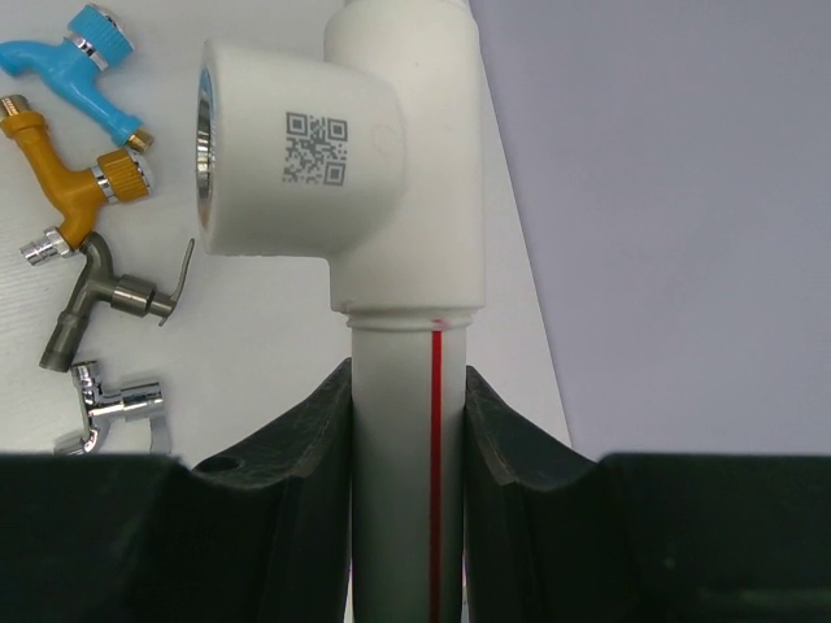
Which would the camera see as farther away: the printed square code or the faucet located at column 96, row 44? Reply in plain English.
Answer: Farther: the faucet
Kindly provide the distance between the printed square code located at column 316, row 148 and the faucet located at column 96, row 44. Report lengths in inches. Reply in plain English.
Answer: Just about 15.7 in.
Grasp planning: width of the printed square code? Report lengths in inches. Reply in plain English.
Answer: Maybe 0.4 in.
